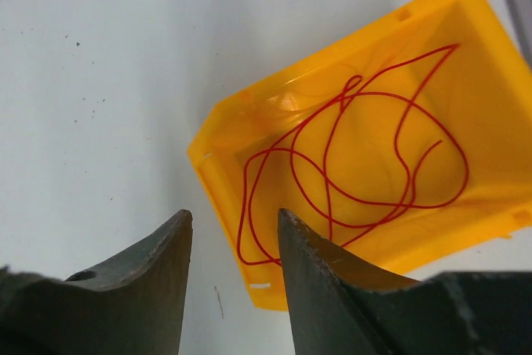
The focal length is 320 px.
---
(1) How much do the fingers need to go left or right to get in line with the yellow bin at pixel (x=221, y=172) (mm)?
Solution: left: 9 millimetres
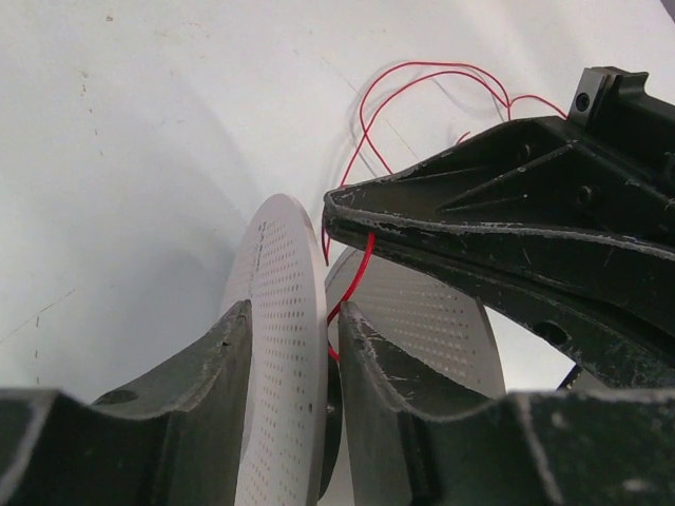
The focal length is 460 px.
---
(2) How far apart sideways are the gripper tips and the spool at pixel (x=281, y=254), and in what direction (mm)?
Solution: left: 6 millimetres
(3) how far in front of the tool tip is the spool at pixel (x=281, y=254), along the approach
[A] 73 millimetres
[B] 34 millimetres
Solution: B
